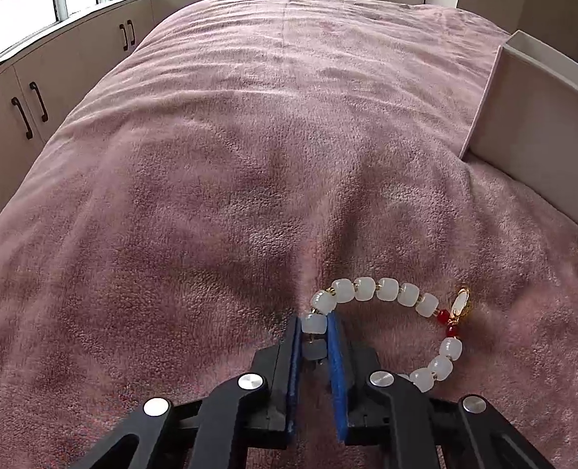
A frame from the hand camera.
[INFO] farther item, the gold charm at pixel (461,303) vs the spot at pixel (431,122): the spot at pixel (431,122)
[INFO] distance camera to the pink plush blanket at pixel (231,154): 17cm
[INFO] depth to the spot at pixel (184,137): 18cm
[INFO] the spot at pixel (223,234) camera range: 14cm
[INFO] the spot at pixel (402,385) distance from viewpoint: 7cm
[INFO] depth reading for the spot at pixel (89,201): 15cm
